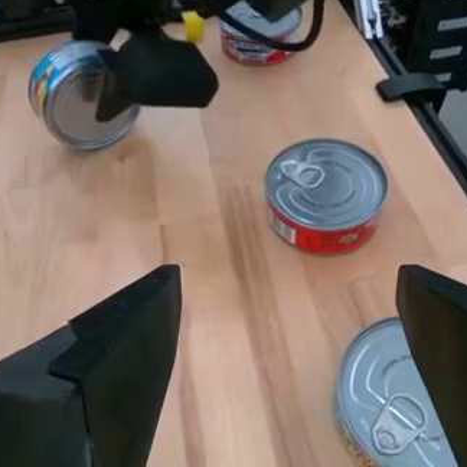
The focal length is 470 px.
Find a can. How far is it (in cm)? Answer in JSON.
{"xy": [325, 176], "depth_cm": 33.3}
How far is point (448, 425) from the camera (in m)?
0.087
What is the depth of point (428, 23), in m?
0.617
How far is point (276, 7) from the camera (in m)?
0.278
